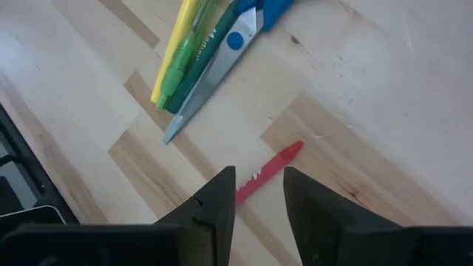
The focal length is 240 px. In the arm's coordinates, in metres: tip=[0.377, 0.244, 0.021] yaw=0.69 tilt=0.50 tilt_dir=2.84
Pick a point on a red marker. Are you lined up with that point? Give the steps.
Red marker: pixel (263, 175)
Going straight down, the gripper lands at: (270, 168)
Gap right in the picture ≈ -0.005 m
Gap up in the picture ≈ -0.004 m
Picture right, in the arm's axes = (cos(yaw), sin(yaw)) = (cos(0.69), sin(0.69)) = (0.771, 0.637)
Picture up, in the arm's axes = (-sin(yaw), cos(yaw)) = (-0.637, 0.771)
Move = gap right × picture right + gap up × picture up = -0.005 × (0.771, 0.637) + (-0.004) × (-0.637, 0.771) = (-0.001, -0.006) m
Target = tip + move = (0.377, 0.244) + (-0.001, -0.006) = (0.376, 0.238) m
Distance to move = √((-0.001)² + (-0.006)²) = 0.006 m
Lined up (within 0.02 m)? 0.006 < 0.02, so yes
